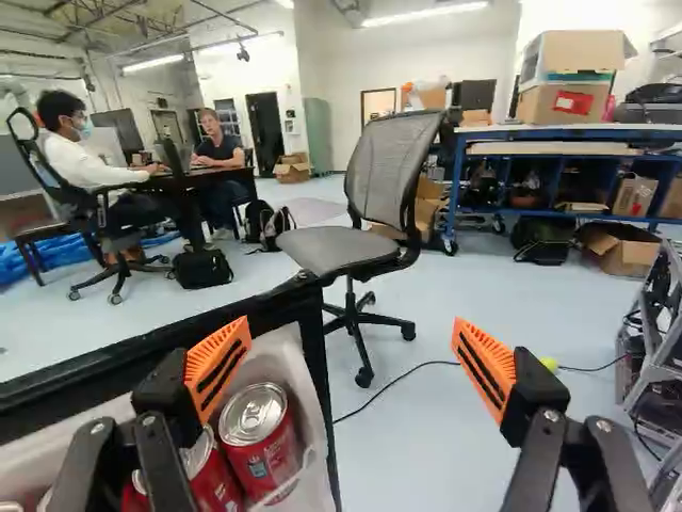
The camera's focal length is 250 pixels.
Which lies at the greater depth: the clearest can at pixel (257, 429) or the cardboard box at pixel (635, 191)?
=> cardboard box
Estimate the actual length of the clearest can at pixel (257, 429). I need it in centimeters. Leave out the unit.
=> 8.9
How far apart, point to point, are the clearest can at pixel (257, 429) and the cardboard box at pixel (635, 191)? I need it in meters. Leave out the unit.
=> 2.644
